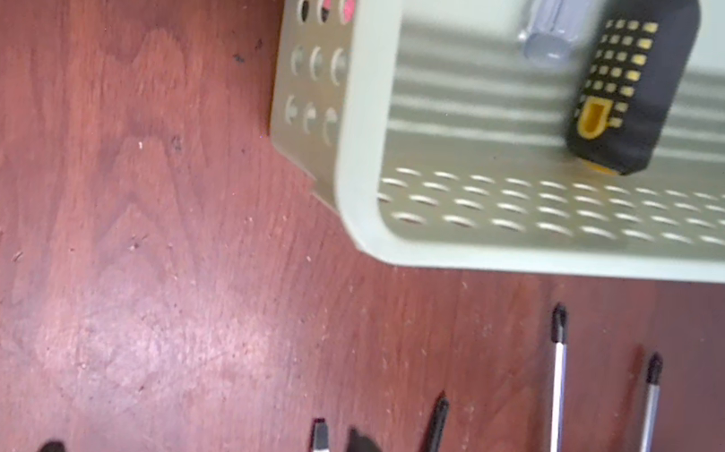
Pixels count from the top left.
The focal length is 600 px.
Pixel (443, 94): how much farther than pixel (33, 347)? Round it. Answer: About 4 cm.
How far from the camera would you say the black grip screwdriver at (640, 40) is? Round it. Answer: Looks like 24 cm.
Determine the distance from pixel (183, 168) to the black grip screwdriver at (640, 40). Round it. Answer: Straight line: 17 cm.
What's the camera depth reading for pixel (157, 155)? Round it. Answer: Estimated at 19 cm.
Verify: pixel (489, 83) has smaller depth from the camera than pixel (183, 168). (Y/N) Answer: N
What is the Euclidean distance between pixel (389, 389) and pixel (365, 400)? Round it. Answer: Around 1 cm.
How far off is pixel (389, 389) from whoever took this picture? Round it. Answer: 26 cm.
